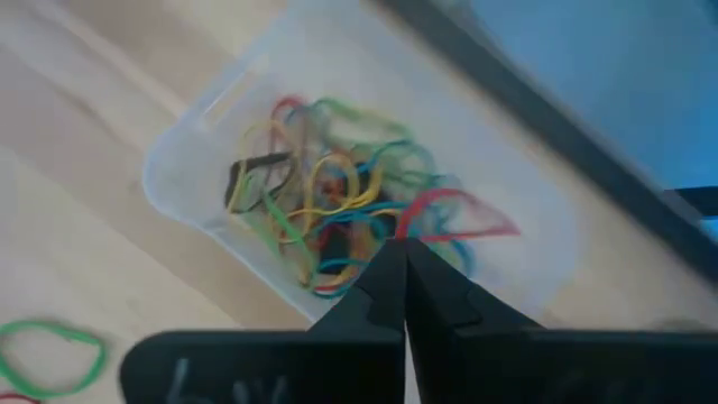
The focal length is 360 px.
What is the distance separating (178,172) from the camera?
25.1cm

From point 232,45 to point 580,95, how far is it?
27.4 cm

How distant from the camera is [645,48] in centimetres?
30.3

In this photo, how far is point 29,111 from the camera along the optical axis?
0.241 m

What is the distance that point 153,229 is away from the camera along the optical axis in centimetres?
24.7

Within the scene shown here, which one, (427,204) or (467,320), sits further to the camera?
(427,204)

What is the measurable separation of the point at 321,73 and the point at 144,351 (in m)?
0.258

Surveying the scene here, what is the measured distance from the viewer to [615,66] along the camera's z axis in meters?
0.299

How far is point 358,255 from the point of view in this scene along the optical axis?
26.1 centimetres

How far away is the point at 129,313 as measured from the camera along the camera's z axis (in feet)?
0.794

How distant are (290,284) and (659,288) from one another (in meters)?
0.296

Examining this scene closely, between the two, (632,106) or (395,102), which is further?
(632,106)

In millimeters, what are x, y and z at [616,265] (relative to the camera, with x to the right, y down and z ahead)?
(209, 52, 290)

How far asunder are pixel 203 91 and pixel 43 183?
0.397 feet

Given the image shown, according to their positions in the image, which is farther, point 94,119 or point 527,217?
point 527,217

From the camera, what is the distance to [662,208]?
0.297 metres

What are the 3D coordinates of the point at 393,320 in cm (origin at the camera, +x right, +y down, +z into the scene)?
(0.6, 2.0, 6.2)

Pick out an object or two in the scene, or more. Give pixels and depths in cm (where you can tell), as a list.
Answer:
- red rubber band [450, 202]
- bin [184, 184]: 25.2 cm
